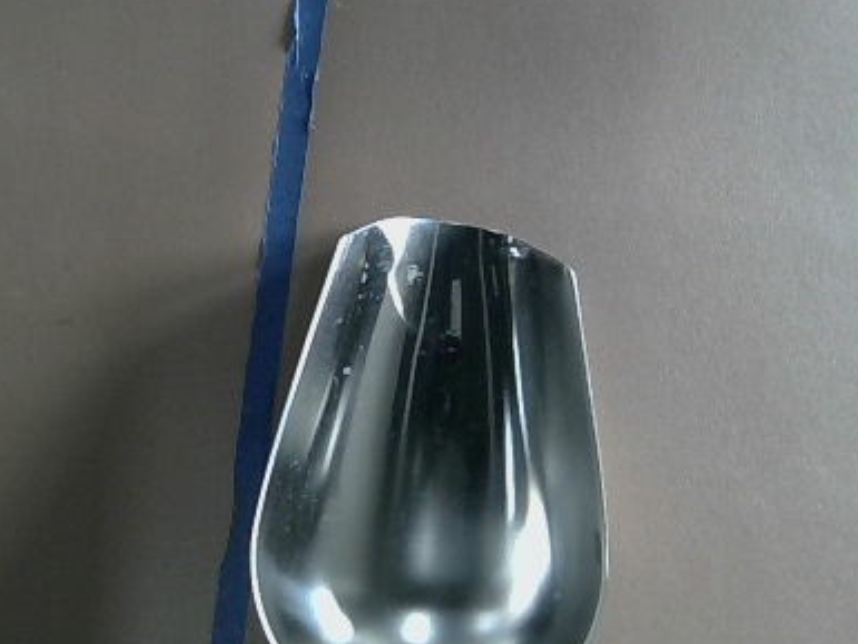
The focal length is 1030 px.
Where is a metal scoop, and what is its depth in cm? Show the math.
Location: (435, 522)
Edges: (252, 549), (605, 549)
Size in the image = 605 - 252 = 353 px
Real size: about 10.2 cm
Depth = focal length * real size / size in the image = 1030 * 10.2 / 353 = 29.8 cm
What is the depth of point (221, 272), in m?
0.316
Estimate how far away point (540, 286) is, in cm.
30.6
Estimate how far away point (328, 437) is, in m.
0.296
